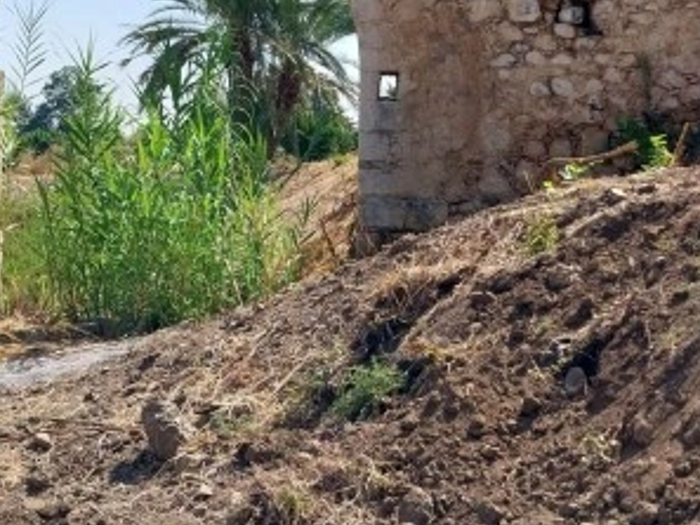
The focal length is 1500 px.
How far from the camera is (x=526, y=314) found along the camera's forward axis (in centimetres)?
532

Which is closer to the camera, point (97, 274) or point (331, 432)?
point (331, 432)

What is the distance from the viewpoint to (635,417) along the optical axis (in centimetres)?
441

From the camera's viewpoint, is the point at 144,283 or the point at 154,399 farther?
the point at 144,283

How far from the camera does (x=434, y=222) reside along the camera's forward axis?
31.7 feet

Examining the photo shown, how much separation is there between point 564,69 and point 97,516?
18.3ft

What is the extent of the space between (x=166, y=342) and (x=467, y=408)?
2.29m

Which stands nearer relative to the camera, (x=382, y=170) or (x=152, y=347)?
(x=152, y=347)

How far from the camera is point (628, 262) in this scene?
5.34m

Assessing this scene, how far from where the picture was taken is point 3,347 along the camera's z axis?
7989mm

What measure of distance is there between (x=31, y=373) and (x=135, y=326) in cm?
139

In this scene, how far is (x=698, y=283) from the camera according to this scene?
16.1 feet

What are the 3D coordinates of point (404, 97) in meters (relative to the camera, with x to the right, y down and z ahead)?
(0.35, -1.06, 9.64)

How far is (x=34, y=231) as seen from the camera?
931 centimetres

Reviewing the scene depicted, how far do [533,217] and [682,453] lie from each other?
2.10 m

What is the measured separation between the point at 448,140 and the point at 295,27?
30.8 ft

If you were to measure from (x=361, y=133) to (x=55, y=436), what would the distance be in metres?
4.45

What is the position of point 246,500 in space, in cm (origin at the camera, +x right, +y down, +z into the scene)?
(-32, 72, 472)

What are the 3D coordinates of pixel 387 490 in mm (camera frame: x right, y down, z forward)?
(115, 683, 4617)

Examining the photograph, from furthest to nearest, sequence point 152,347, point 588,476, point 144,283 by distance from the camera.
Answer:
point 144,283 → point 152,347 → point 588,476

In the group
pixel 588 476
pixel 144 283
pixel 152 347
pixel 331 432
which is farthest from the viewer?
pixel 144 283

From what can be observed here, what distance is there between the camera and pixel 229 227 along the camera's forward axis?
28.1 feet

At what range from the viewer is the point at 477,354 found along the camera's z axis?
513cm
